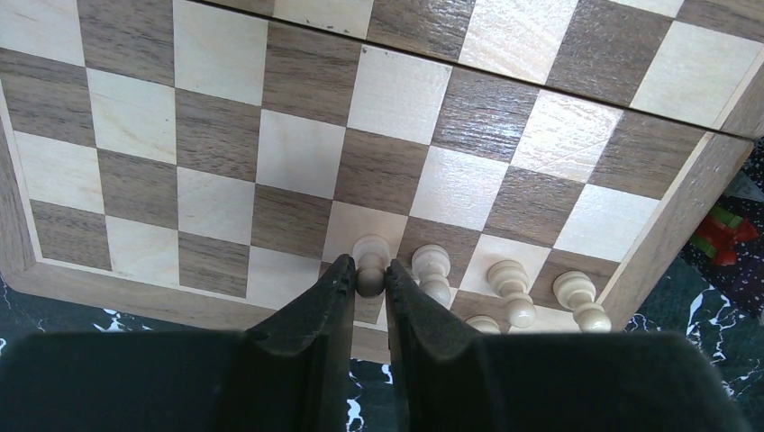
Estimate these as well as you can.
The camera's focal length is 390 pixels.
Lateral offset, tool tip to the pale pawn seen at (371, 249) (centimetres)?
0.1 centimetres right
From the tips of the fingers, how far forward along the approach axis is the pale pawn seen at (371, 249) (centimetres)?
0.7 centimetres
